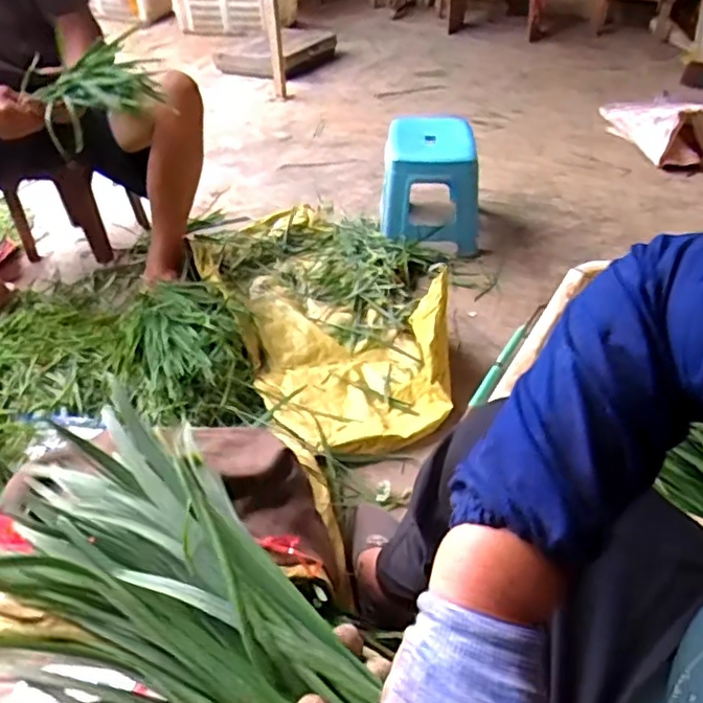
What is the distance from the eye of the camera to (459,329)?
4.736 feet

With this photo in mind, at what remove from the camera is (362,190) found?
202.0 cm

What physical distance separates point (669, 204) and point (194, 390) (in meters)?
1.659

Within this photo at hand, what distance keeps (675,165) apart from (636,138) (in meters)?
0.204

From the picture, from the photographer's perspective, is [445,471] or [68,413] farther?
[68,413]

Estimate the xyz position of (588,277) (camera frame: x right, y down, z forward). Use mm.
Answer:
(360, -112, 949)

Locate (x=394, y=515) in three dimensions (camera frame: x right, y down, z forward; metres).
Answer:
(0.073, 0.273, 1.058)

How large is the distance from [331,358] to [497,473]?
3.235ft

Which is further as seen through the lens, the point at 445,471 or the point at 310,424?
the point at 310,424

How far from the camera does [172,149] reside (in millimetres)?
1399

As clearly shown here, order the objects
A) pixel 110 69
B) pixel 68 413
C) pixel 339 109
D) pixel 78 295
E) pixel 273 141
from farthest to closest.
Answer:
pixel 339 109, pixel 273 141, pixel 78 295, pixel 68 413, pixel 110 69

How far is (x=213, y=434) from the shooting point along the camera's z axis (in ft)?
2.698

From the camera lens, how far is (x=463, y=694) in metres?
0.321

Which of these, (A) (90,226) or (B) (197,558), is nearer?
(B) (197,558)

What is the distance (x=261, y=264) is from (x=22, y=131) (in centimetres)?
60.4

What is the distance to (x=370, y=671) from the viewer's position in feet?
1.196

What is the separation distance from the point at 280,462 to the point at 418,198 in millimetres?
1346

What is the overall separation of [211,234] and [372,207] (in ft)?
1.691

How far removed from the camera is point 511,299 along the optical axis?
1.528 meters

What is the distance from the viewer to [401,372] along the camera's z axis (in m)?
1.305

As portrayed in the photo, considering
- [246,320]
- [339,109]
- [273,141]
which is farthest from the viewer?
[339,109]

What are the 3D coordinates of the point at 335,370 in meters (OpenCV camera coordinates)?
(-0.032, 0.039, 1.291)

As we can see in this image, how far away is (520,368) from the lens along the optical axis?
2.573ft
